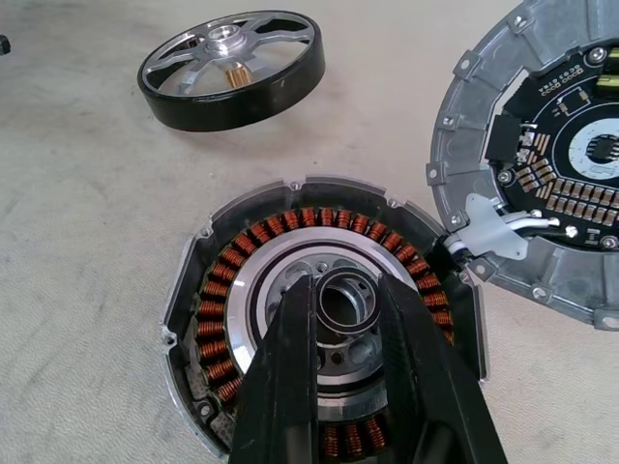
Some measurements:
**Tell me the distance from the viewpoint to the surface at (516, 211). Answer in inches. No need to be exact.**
4 inches

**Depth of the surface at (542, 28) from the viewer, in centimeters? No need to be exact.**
10 centimeters

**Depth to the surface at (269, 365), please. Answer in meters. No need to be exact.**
0.07 meters

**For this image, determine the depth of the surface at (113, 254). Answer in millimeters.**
149 millimeters

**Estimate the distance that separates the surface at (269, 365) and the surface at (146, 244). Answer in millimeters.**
105 millimeters

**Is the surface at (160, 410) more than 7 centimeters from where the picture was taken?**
yes

